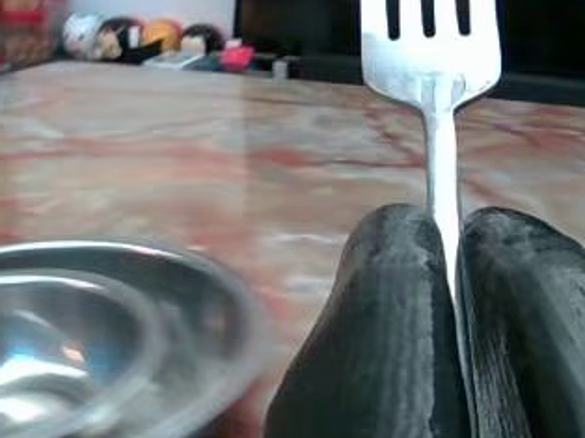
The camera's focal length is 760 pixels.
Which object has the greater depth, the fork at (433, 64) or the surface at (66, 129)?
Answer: The surface at (66, 129) is deeper.
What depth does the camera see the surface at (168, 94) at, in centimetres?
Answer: Approximately 87.5 cm.
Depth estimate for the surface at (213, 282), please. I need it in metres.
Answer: The surface at (213, 282) sits about 0.305 m away.
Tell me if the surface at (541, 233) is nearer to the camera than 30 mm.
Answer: no
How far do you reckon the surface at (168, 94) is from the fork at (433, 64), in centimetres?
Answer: Estimated: 77.9 cm.
